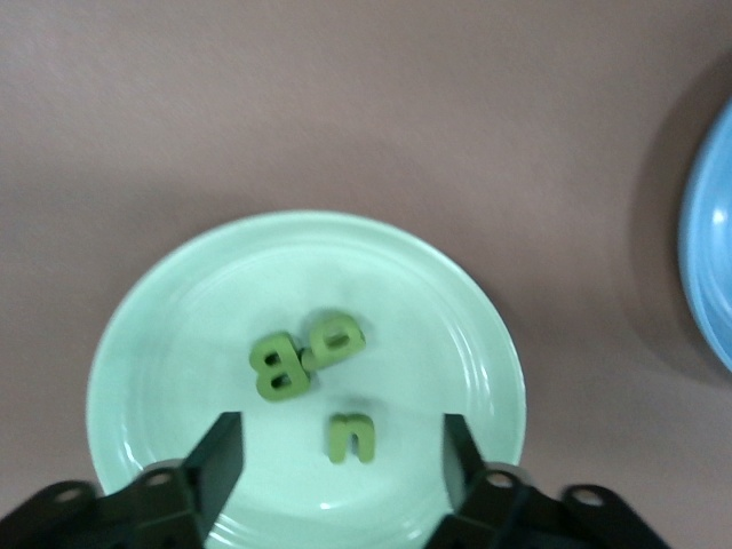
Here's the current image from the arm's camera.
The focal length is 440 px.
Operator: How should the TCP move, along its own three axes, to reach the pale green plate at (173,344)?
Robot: left by 3.2 inches, up by 1.1 inches and forward by 1.8 inches
